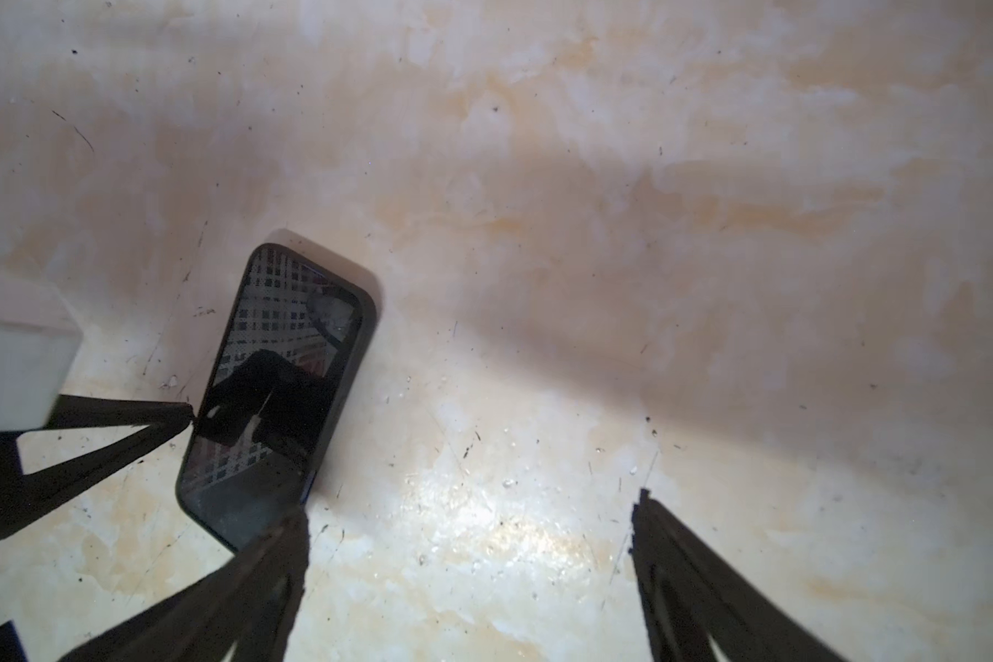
Euclidean distance to the phone at x=299, y=329 from fingertips (mm) = 135
